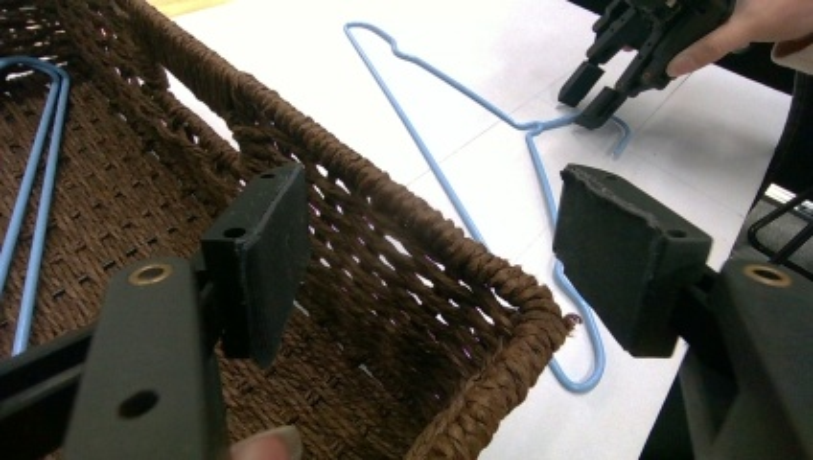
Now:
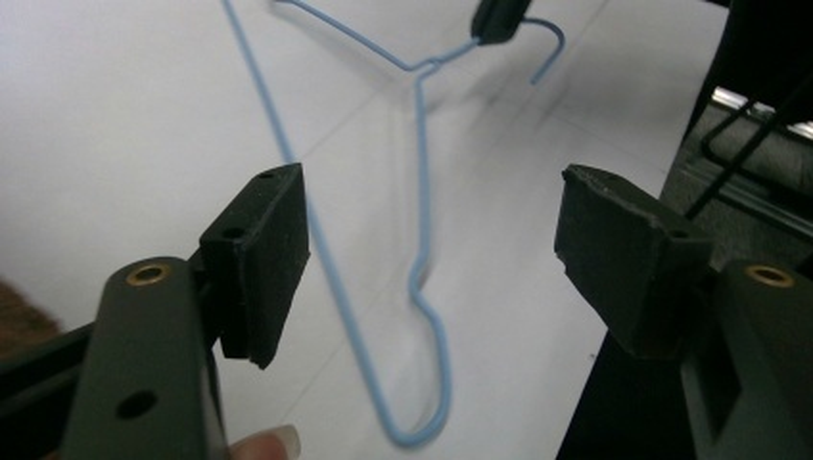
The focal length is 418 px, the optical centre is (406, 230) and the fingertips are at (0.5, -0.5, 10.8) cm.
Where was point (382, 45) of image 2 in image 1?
[499, 106]
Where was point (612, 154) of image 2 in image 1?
[696, 198]
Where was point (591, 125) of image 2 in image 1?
[678, 171]
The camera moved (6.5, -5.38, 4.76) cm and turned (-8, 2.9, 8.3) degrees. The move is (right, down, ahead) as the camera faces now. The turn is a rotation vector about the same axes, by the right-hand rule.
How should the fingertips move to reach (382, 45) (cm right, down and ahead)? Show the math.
Same point in image 1: (499, 106)
Lens distortion: small
Without the rotation = (499, 106) rotated by (8, -2.9, -8.3) degrees = (458, 30)
Parallax in x = 458 - 382 = 76 px
Pixels from centre = 458 - 406 = 52 px
Depth = (focal length * move right - pixels from centre * move ahead) / parallax = (418 * 6.5 - 52 * 4.76) / 76 = (2717 - 247.52) / 76 = 2469.48 / 76 = 32.5 cm
Right of the camera = (x - centre x) * depth / focal length = (382 - 406) * 32.5 / 418 = -1.9 cm
Down from the camera = (y - centre y) * depth / focal length = (45 - 230) * 32.5 / 418 = -14.4 cm
Offset = (right, down, depth) - fingertips = (-1.9, -14.4, 32.5) - (0.5, -0.5, 10.8) = (-2.4, -13.9, 21.7) cm
Between the fingers? no
